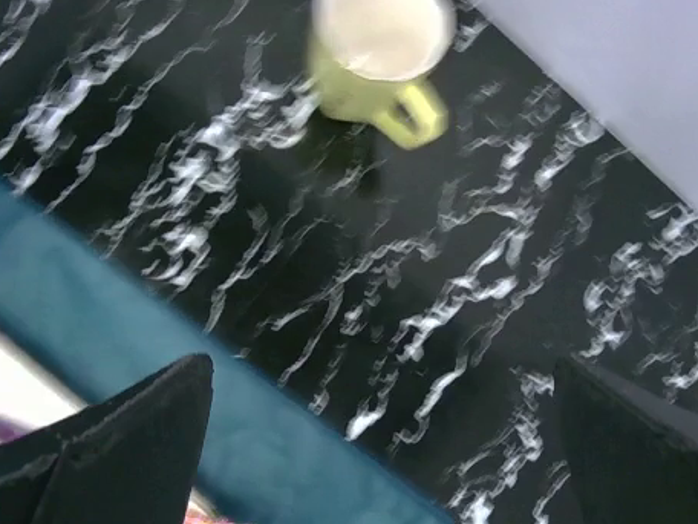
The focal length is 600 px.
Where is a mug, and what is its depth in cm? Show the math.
Position in the image: (383, 29)
Edges: (309, 44), (443, 55)
Span in pixels = √((443 − 309)² + (55 − 44)²) = 134 px
Physical span ≈ 8.8 cm
Depth = focal length × physical span / span in pixels = 600 × 8.8 / 134 = 39.4 cm
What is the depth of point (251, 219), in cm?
46.0
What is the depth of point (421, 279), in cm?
49.2
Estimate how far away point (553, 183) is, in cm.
53.0
